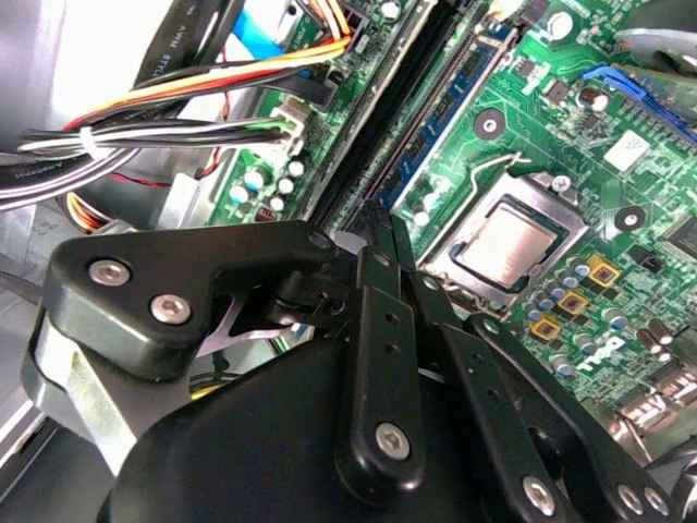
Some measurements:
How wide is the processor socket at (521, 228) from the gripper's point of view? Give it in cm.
approx. 5.6 cm
